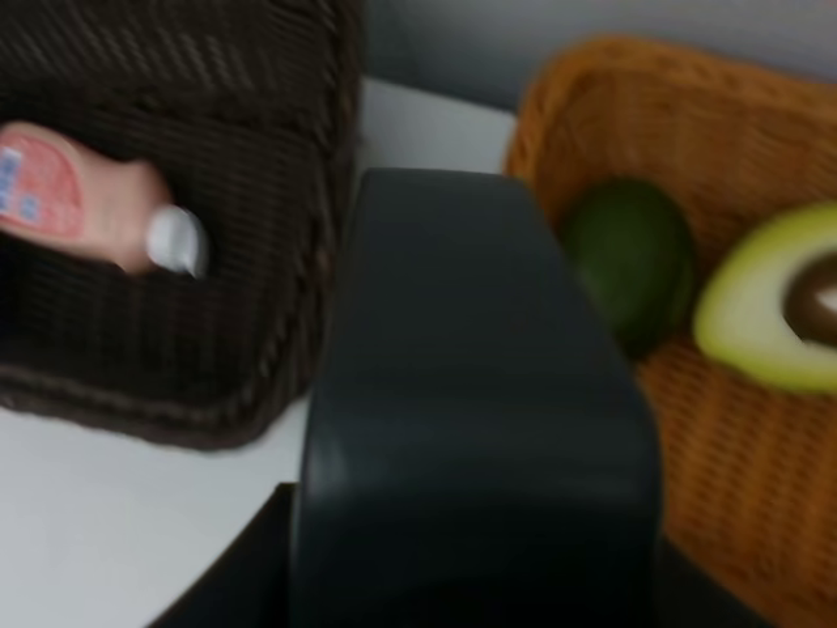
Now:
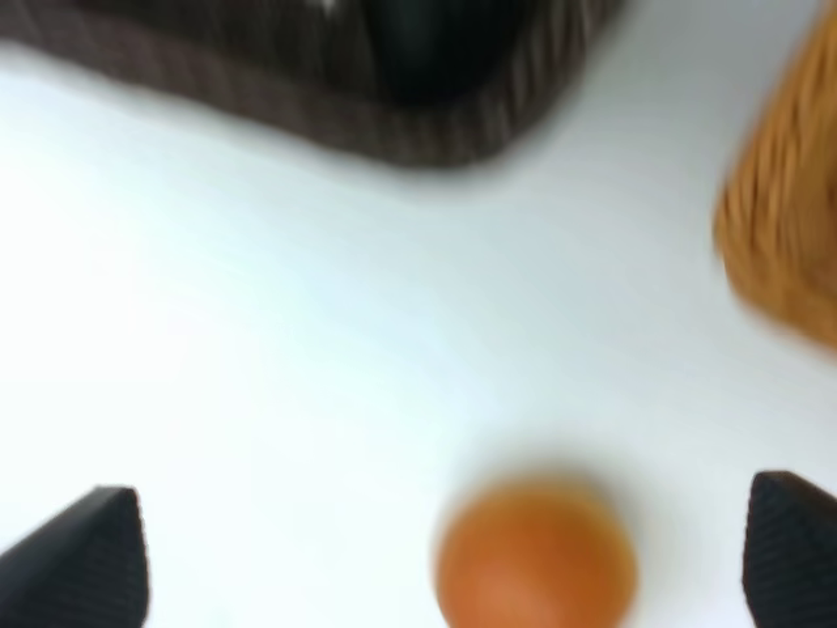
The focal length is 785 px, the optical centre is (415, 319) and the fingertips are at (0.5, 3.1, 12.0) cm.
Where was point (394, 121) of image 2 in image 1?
[194, 416]
